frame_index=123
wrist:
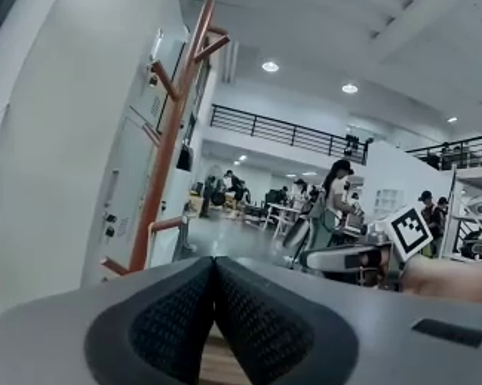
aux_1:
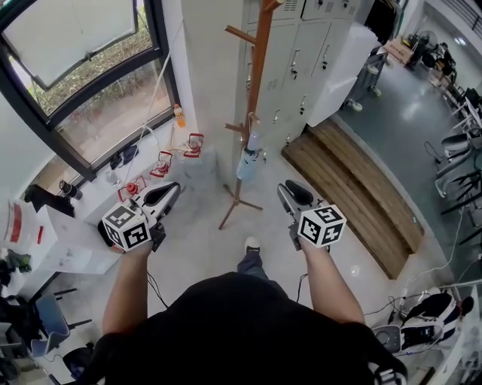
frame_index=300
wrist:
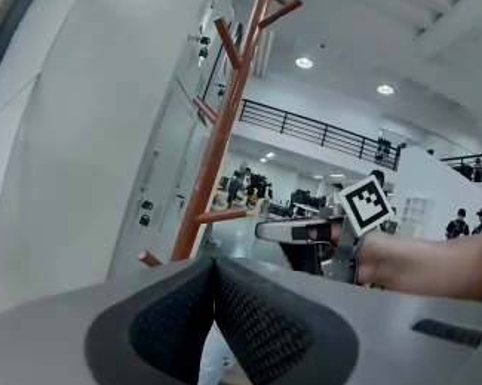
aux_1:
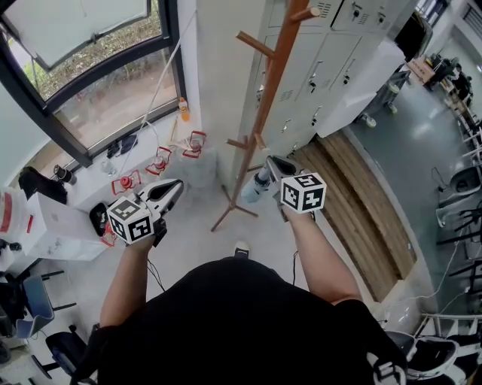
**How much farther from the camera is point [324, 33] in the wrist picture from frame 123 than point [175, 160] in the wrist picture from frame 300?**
48.8 inches

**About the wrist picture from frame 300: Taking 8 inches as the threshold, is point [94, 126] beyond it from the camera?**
yes

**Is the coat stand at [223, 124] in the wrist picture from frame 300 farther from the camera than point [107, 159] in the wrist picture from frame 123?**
no

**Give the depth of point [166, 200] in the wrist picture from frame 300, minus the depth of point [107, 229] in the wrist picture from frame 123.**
7.4 inches

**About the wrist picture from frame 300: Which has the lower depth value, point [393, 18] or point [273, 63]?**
point [393, 18]

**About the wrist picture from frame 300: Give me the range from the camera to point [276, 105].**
171.4 inches

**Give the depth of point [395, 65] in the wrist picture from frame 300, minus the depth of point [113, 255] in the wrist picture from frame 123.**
46.7 inches

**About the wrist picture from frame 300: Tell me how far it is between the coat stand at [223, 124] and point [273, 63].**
170.3 inches

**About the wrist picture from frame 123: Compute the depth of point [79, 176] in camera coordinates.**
20.0 inches

